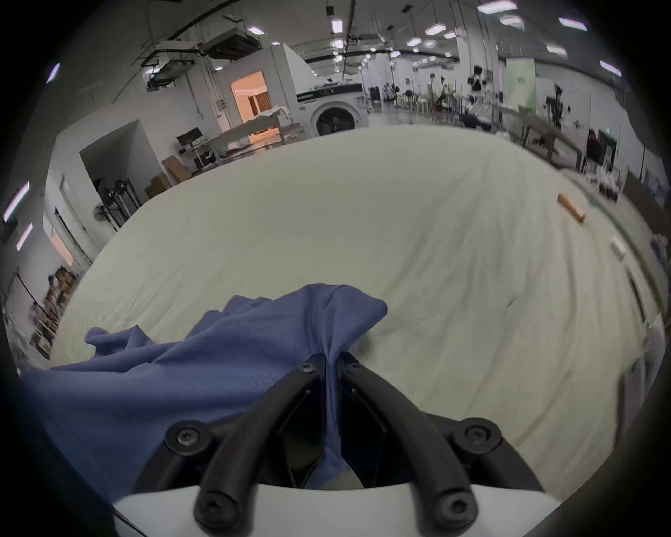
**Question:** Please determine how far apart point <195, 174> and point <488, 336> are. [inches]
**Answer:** 252.9 inches.

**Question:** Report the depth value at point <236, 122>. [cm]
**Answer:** 486.6 centimeters.

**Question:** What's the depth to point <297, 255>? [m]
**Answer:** 0.214 meters.

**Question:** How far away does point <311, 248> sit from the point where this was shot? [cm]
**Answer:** 21.7 centimeters.

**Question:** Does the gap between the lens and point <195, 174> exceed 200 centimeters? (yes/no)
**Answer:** Yes.

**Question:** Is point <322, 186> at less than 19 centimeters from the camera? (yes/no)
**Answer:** No.

